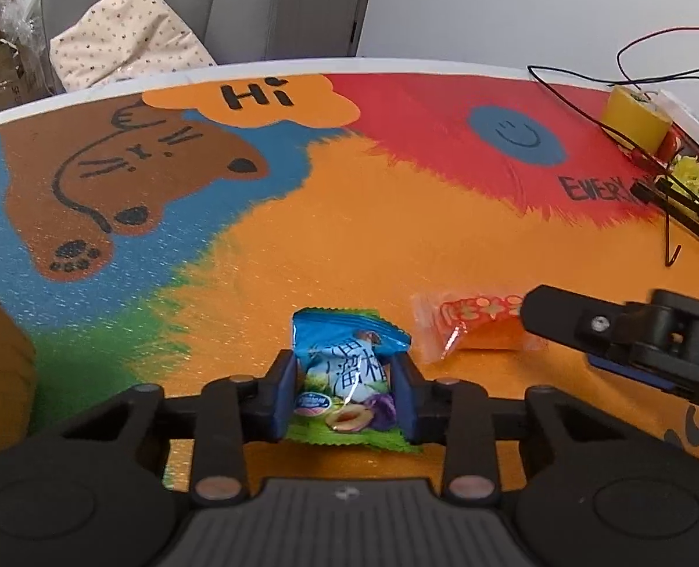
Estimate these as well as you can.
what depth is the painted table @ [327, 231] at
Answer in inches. 9.1 in
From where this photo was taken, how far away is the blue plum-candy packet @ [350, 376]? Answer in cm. 14.3 cm
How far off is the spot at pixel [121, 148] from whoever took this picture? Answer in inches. 9.7 in
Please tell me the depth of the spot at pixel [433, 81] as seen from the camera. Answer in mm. 380 mm
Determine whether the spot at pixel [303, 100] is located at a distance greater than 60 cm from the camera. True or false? false
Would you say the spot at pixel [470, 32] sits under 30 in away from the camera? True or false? false
